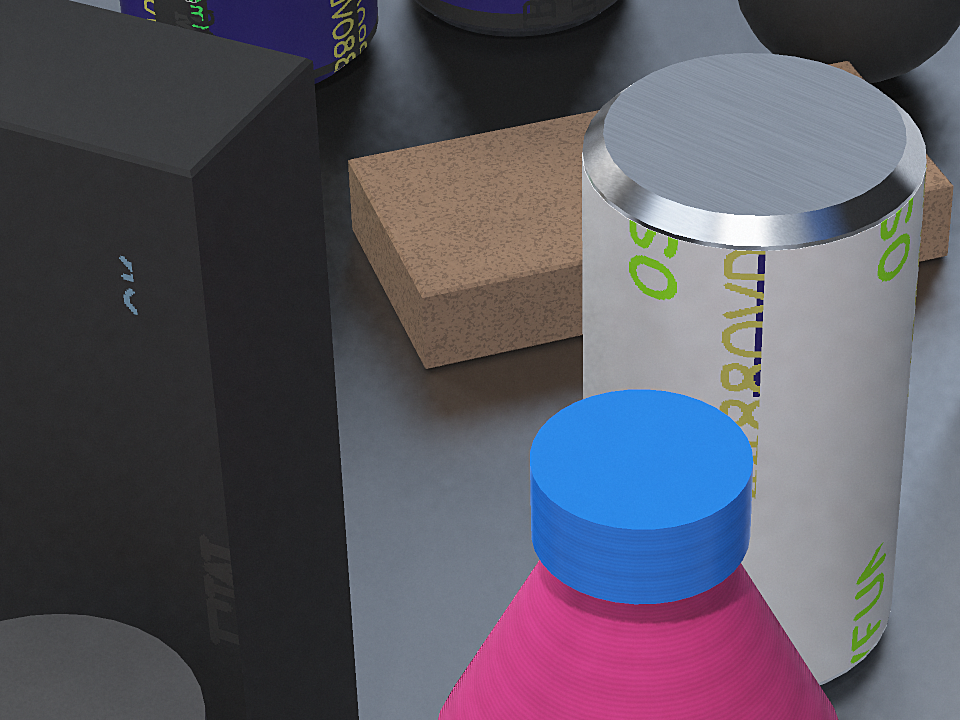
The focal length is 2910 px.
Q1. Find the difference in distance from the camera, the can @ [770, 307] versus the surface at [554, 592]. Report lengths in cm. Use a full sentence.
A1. Compared with the surface at [554, 592], the can @ [770, 307] is farther from the lens by 14.4 centimeters.

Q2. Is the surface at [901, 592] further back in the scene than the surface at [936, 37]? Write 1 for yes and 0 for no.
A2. 0

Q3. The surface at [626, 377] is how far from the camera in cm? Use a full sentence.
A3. The camera sees the surface at [626, 377] at a depth of 56.6 centimeters.

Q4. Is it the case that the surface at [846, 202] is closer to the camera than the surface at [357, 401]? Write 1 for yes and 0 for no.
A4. 1

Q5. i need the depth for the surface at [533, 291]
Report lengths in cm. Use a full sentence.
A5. In this image, the depth of the surface at [533, 291] is roughly 69.8 centimeters.

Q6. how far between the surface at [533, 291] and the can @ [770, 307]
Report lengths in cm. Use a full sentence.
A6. Going straight from the surface at [533, 291] to the can @ [770, 307] covers 16.1 centimeters.

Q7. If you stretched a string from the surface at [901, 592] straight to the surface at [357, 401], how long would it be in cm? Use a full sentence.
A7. The actual distance between the surface at [901, 592] and the surface at [357, 401] is close to 14.1 centimeters.

